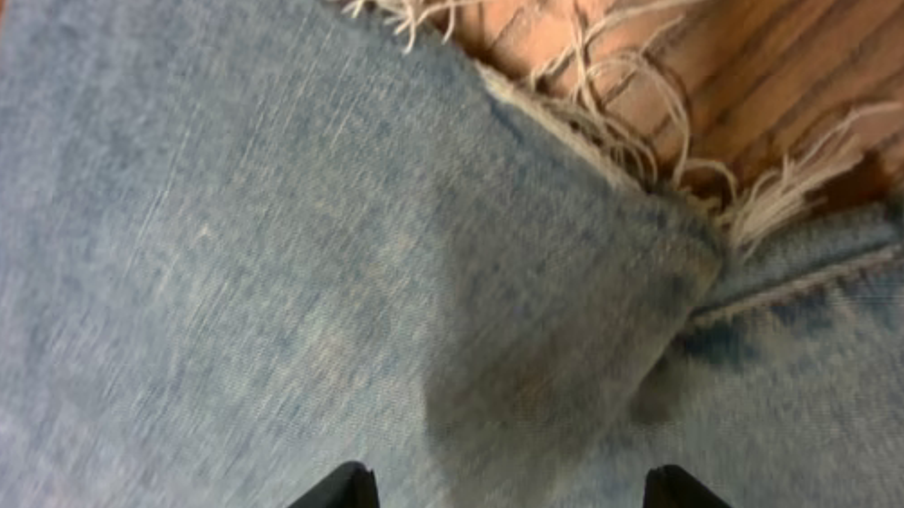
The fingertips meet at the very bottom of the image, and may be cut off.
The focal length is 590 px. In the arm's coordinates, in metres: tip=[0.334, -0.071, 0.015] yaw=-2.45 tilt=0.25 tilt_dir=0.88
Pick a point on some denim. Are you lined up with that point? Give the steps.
Denim: pixel (294, 269)
Where the gripper would land: (536, 407)
Gap right in the picture ≈ -0.050 m
Gap up in the picture ≈ 0.023 m
Picture right, in the arm's axes = (cos(yaw), sin(yaw)) = (cos(-2.45), sin(-2.45)) = (-0.770, -0.638)
Picture up, in the arm's axes = (-sin(yaw), cos(yaw)) = (0.638, -0.770)
Move = gap right × picture right + gap up × picture up = -0.050 × (-0.770, -0.638) + 0.023 × (0.638, -0.770) = (0.053, 0.014) m
New position = tip + move = (0.334, -0.071) + (0.053, 0.014) = (0.387, -0.057) m
Length of the move = √(0.053² + 0.014²) = 0.055 m
Lined up (within 0.02 m)? 0.055 ≥ 0.02, so no
